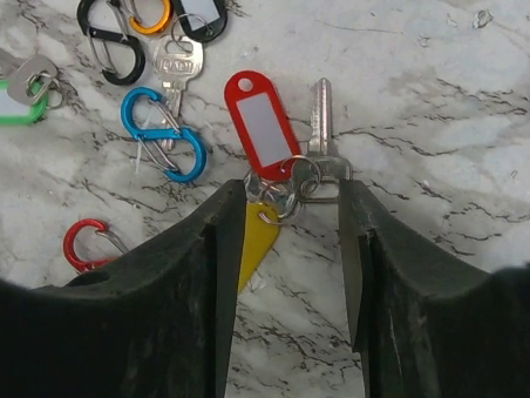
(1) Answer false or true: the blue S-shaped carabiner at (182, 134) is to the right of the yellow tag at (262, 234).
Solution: false
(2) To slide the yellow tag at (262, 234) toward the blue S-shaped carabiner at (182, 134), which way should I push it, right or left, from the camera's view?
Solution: left
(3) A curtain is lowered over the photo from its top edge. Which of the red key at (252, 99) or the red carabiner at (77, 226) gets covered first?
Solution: the red key
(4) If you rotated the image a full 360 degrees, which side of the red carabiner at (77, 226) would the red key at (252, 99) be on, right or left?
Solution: right
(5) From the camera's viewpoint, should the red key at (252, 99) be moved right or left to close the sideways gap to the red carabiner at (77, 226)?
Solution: left
